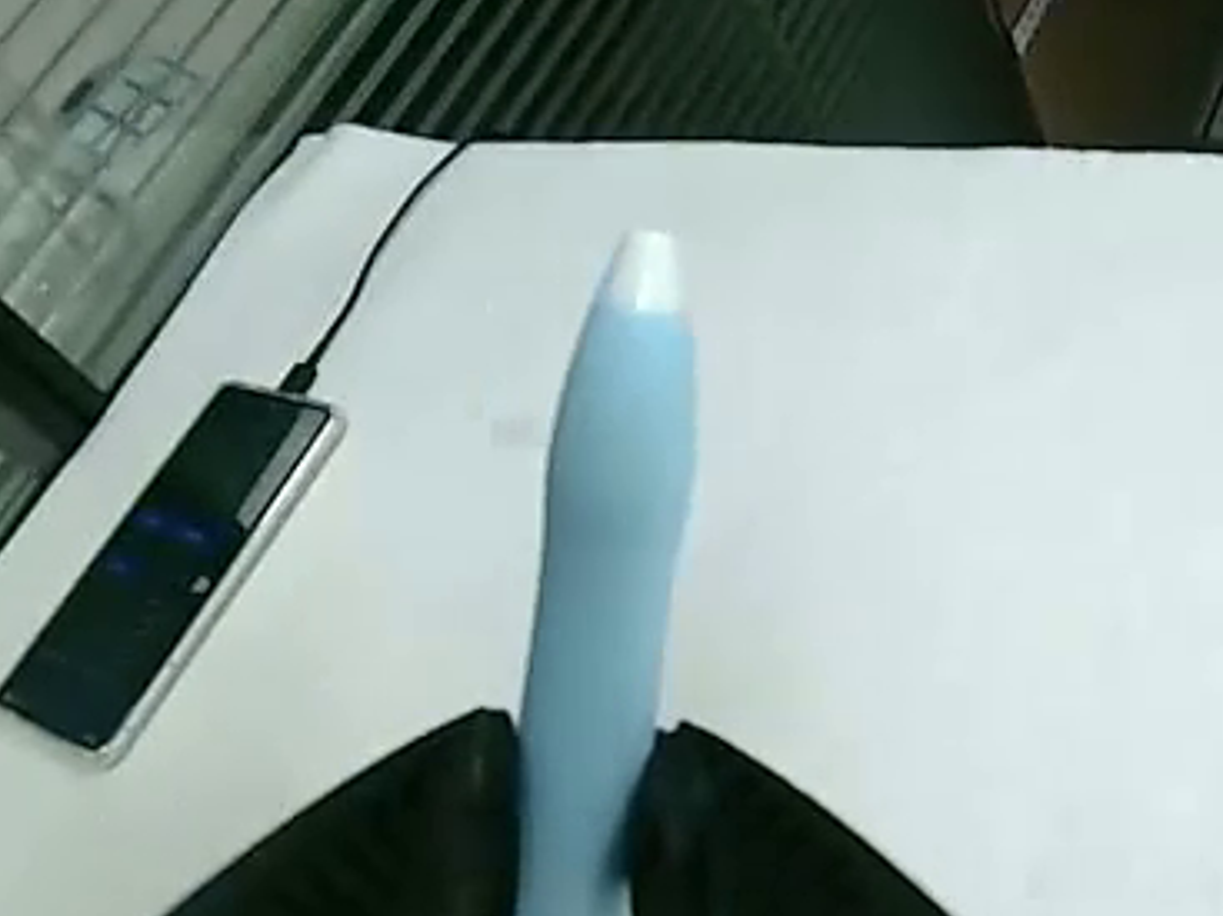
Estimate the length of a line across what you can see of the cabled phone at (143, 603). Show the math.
Real size ≈ 16.8 cm
Opposite edges: (51, 735), (290, 397)
Apparent size = √((290 - 51)² + (735 - 397)²) = 414 px
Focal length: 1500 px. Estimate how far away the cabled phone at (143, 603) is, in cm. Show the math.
Depth = focal length × real size / apparent size = 1500 × 16.8 / 414 = 60.9 cm
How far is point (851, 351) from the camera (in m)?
0.53
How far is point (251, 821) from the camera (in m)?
0.52
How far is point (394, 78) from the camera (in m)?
0.91
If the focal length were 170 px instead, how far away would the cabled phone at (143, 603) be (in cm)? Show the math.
Depth = focal length × real size / apparent size = 170 × 16.8 / 414 = 6.9 cm
